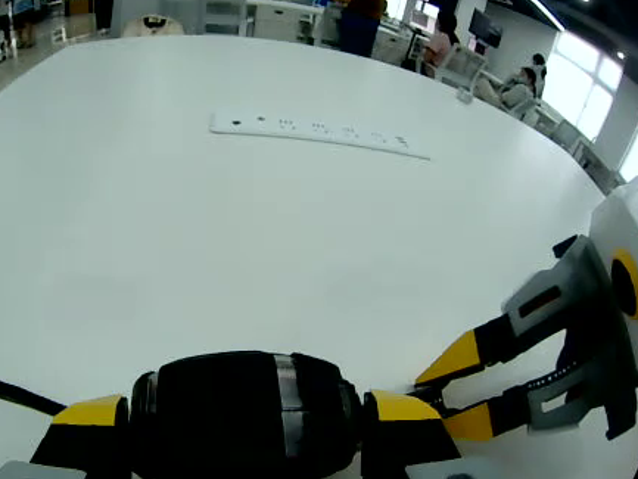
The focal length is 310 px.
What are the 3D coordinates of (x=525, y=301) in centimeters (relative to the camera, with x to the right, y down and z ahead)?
(11.7, 3.2, 14.5)

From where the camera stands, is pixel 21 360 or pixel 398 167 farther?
pixel 398 167

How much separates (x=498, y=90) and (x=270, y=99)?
12.023 feet

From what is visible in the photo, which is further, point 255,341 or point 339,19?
point 339,19

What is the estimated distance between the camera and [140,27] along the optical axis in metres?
0.994

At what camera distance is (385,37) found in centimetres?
282.3

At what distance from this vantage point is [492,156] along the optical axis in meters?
0.545

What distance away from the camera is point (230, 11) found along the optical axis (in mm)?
2163

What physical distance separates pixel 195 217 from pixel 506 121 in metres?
1.110

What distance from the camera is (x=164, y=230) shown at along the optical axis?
0.680 feet

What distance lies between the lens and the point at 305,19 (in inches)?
104.93

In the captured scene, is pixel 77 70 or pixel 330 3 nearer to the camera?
pixel 77 70

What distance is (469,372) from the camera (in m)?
0.157

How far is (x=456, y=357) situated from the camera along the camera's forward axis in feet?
0.528

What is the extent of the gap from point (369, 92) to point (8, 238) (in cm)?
61.6

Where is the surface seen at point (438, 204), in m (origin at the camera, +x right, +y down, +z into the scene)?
(0.137, -0.040, 0.337)

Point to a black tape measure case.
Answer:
[245,422]

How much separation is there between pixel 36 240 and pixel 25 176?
4.08 inches
